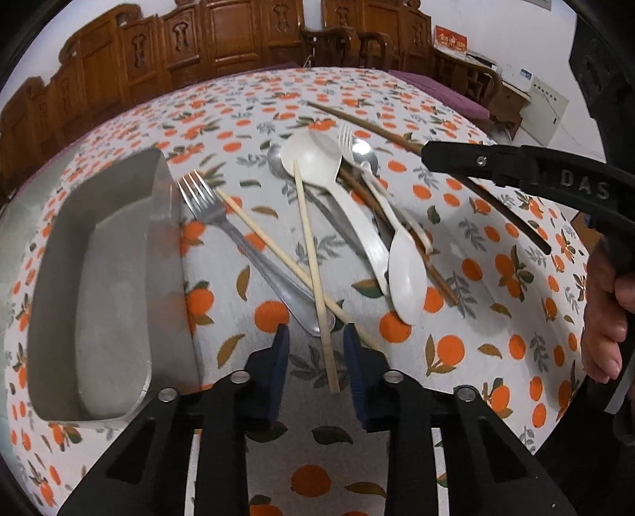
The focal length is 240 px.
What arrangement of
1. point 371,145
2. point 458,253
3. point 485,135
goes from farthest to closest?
point 485,135 → point 371,145 → point 458,253

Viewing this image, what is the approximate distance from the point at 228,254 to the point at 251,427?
127 millimetres

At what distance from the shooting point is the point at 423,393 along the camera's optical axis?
0.067 meters

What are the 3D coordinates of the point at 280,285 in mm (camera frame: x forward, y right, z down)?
(156, -23, 10)

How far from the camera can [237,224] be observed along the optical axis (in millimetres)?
182

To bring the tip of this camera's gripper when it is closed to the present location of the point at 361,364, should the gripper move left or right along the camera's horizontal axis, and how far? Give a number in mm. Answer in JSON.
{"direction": "right", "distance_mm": 17}

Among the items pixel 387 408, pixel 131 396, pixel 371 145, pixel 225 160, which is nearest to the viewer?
pixel 387 408

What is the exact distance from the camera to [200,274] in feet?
0.516

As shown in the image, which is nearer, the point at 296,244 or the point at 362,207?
the point at 296,244

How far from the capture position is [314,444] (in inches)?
4.20

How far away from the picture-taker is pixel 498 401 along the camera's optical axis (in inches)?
4.50

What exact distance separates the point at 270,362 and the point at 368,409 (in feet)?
0.137

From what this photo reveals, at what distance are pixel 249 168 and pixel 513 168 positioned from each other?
0.220 m

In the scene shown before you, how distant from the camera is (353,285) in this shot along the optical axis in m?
0.158

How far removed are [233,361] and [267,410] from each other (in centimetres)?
7.1

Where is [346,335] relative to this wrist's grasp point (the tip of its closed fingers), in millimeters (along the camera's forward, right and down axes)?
(-22, 14, -5)

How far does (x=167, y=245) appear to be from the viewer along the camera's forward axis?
138 millimetres

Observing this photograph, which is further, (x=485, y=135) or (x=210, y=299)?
(x=485, y=135)

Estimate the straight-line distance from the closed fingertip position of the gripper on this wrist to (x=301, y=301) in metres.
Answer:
0.027

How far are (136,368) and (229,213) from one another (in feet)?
0.456

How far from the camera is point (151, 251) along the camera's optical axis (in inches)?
4.26

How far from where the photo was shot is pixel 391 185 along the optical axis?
215 mm

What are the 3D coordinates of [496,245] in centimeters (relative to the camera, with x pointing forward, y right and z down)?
(18.5, 17.0, -2.3)

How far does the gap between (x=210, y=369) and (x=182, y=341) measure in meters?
0.025

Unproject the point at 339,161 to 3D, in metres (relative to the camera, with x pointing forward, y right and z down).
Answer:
(0.201, 0.020, -0.097)

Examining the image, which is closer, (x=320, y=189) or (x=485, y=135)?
(x=320, y=189)

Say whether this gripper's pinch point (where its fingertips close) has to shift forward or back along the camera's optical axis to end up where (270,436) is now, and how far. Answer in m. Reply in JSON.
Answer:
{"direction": "back", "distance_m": 0.023}
